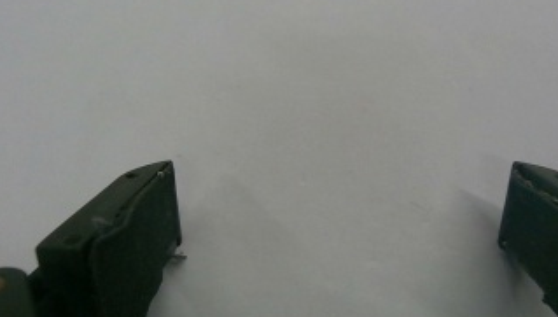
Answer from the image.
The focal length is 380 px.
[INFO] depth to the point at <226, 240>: 110 millimeters
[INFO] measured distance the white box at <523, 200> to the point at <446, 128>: No white box in this image
